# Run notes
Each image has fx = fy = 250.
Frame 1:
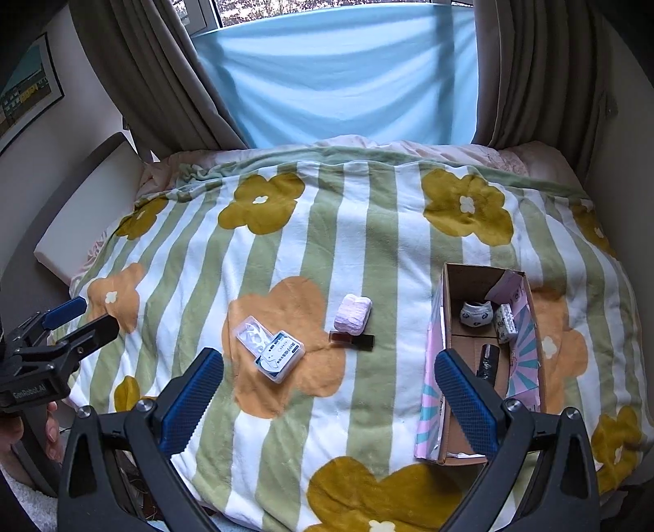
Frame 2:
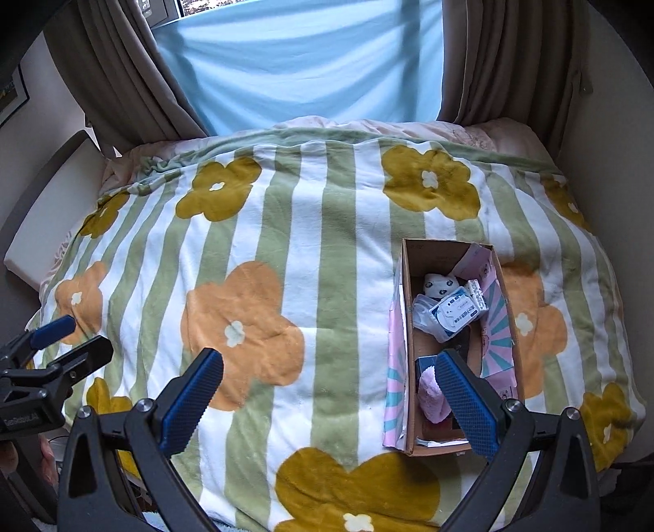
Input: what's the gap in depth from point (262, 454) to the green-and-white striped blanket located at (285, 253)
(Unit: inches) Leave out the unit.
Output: 7.5
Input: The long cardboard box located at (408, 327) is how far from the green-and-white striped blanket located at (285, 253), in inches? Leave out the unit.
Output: 11.5
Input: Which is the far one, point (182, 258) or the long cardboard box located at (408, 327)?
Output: point (182, 258)
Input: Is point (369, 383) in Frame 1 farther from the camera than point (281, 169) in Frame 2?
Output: no
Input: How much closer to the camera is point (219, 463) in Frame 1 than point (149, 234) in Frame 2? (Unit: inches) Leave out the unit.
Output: 8.8
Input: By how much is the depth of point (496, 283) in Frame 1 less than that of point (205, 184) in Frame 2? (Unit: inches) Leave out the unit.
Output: 8.8
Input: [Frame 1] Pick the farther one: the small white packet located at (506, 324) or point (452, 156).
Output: point (452, 156)
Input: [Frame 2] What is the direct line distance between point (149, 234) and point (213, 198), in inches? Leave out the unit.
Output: 8.0
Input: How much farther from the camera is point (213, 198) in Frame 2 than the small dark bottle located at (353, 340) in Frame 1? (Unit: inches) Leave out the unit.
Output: 4.9
